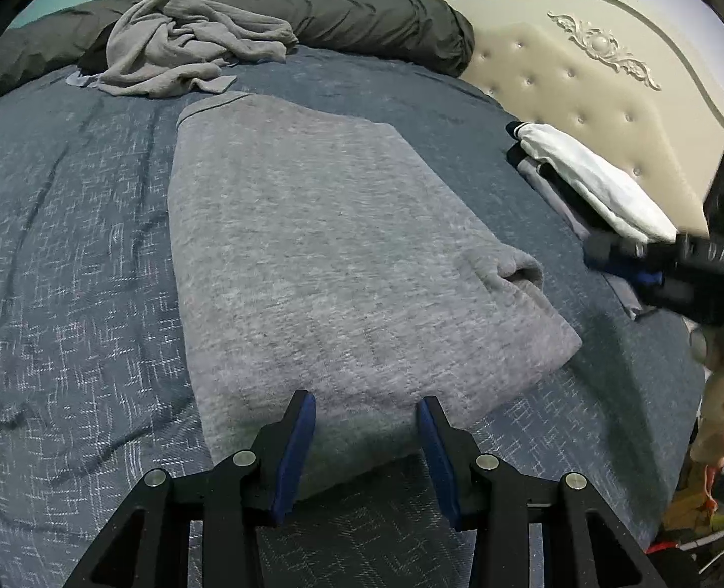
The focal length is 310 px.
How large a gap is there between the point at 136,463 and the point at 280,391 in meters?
0.084

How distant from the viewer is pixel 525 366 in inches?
6.21

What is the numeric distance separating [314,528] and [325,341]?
3.48 inches

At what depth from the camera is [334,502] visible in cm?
12.1

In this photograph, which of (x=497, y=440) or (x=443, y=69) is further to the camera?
(x=443, y=69)

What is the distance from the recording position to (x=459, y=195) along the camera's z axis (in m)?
0.320

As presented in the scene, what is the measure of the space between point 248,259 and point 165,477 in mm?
115

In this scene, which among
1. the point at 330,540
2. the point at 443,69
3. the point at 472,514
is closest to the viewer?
the point at 472,514

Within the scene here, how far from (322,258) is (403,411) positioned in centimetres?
9.0

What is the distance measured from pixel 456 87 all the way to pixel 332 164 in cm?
64.1

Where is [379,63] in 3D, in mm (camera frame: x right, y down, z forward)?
(43, -604, 647)

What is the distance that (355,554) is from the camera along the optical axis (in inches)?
4.19

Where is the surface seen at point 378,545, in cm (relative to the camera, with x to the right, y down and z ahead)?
(0.8, 11.9, 11.2)

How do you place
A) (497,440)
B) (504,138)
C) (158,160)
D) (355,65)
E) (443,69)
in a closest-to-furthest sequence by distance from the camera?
(497,440), (158,160), (504,138), (355,65), (443,69)

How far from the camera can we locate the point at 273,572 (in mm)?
91

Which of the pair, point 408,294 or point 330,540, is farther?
point 408,294

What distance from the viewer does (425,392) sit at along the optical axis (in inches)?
5.26

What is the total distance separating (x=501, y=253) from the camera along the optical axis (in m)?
0.195

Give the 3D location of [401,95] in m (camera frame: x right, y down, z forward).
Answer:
(0.073, -0.381, 0.505)

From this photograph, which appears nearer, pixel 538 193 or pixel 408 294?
pixel 408 294

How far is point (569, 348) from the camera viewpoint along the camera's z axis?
17.5cm

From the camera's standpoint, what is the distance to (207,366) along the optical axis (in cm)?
11.8

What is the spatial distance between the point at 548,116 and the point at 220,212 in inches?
27.24
